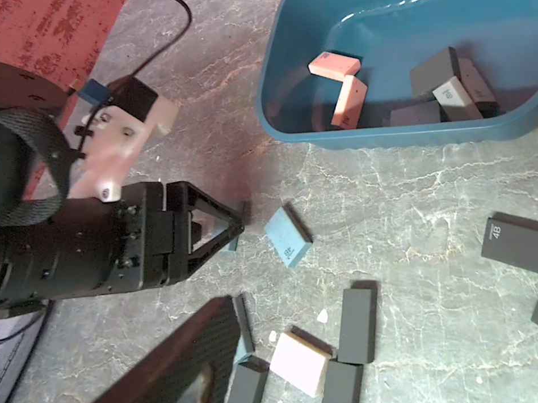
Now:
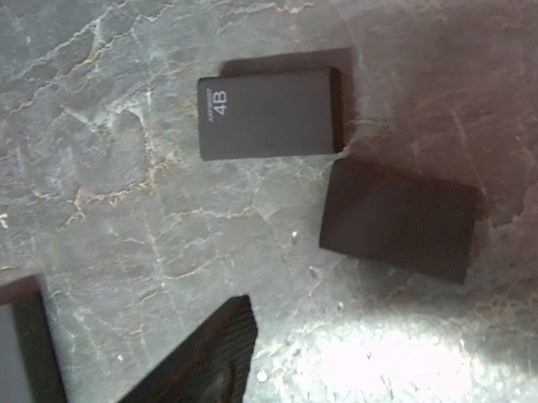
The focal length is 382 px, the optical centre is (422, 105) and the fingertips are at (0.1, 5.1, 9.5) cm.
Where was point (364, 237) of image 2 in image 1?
out of view
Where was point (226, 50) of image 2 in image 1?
[498, 206]
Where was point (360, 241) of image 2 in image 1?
out of view
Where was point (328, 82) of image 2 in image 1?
out of view
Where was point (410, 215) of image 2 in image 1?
out of view
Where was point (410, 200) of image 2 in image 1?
out of view
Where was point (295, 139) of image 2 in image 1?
[529, 262]
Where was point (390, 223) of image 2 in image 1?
out of view
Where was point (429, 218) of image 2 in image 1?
out of view
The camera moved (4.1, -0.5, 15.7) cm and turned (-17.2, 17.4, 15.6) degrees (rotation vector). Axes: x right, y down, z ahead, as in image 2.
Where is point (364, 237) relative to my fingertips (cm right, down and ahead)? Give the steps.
Same point in image 1: out of view, so can't triangulate
Depth ~ 11.2 cm
Right of the camera ~ -1.7 cm
Down from the camera ~ 3.6 cm
Offset = (right, down, depth) - fingertips = (-1.7, 3.6, 11.2) - (0.1, 5.1, 9.5) = (-1.8, -1.5, 1.7) cm
Would closing now pinch that exact spot? no
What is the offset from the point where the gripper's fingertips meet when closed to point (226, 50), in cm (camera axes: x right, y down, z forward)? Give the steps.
Same point in image 1: (498, 206)
Lens distortion: small
With the camera's turn undone = (498, 206) rotated by (17.2, -17.4, -15.6) degrees = (389, 81)
Disparity in x = 389 - 226 = 163 px
Pixels from centre = 389 - 422 = -33 px
Depth = (focal length * move right - pixels from centre * move ahead) / disparity = (382 * 4.1 - (-33) * 15.7) / 163 = (1566.2 - (-518.1)) / 163 = 2084.3 / 163 = 12.8 cm
Right of the camera = (x - centre x) * depth / focal length = (226 - 422) * 12.8 / 382 = -6.6 cm
Down from the camera = (y - centre y) * depth / focal length = (50 - 105) * 12.8 / 382 = -1.8 cm
Offset = (right, down, depth) - fingertips = (-6.6, -1.8, 12.8) - (0.1, 5.1, 9.5) = (-6.7, -6.9, 3.3) cm
Would closing now pinch that exact spot? no
